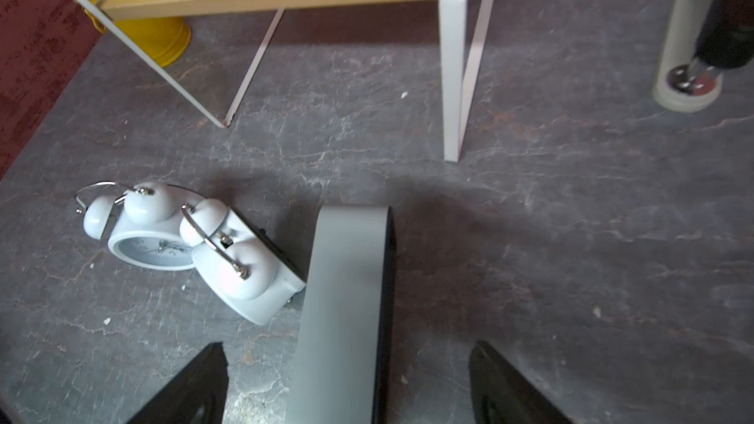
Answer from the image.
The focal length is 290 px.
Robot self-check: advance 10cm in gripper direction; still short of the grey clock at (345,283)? no
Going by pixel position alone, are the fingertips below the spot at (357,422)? no
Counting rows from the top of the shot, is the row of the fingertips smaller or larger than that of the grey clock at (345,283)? larger
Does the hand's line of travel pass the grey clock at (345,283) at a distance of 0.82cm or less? no
